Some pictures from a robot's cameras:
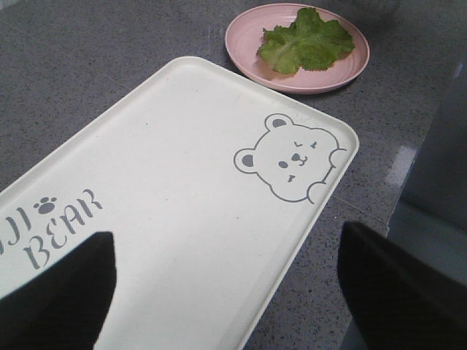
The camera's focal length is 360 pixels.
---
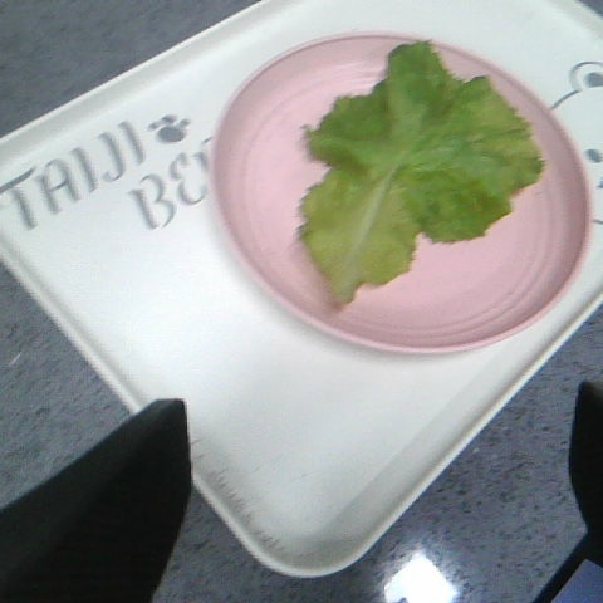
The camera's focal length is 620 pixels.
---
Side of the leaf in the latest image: right.
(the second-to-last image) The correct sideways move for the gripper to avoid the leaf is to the left.
